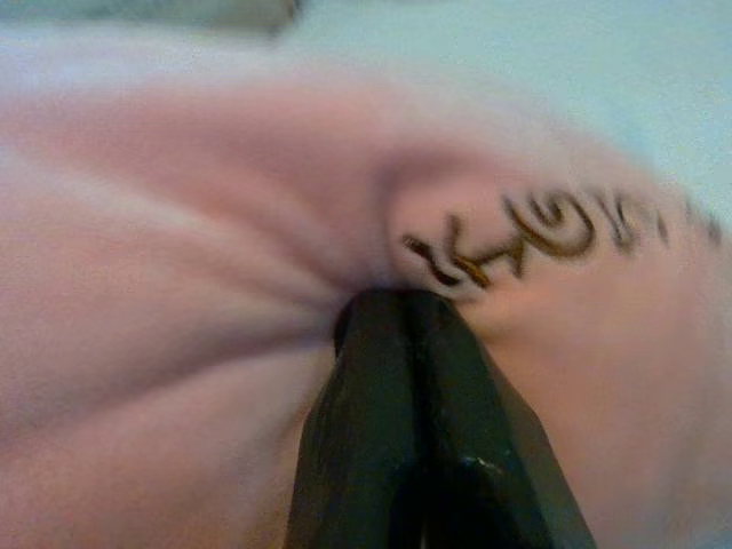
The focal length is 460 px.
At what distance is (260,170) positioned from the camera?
0.280ft

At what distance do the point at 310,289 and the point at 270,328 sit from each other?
11mm

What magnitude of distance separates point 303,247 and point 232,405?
3.1cm

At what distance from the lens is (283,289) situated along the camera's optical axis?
86 mm

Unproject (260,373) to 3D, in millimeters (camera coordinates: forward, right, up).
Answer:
(82, -19, -18)

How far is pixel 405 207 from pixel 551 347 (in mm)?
39

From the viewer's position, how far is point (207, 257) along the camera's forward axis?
0.08 metres

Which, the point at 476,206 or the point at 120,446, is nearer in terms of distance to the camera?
the point at 120,446

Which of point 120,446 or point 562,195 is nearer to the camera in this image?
point 120,446

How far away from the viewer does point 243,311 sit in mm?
82

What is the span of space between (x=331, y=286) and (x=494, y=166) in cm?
4.2

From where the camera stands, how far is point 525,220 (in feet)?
0.31

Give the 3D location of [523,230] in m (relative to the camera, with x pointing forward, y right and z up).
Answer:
(0.093, 0.032, 0.008)

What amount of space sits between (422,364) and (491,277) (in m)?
0.03

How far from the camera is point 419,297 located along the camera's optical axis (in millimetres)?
81

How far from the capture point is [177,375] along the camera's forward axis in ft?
0.24

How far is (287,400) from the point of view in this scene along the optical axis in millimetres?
80

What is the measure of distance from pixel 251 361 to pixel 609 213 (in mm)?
82

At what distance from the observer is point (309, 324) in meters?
0.09

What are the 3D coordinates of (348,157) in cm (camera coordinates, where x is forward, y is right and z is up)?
(8.9, -0.4, 2.2)
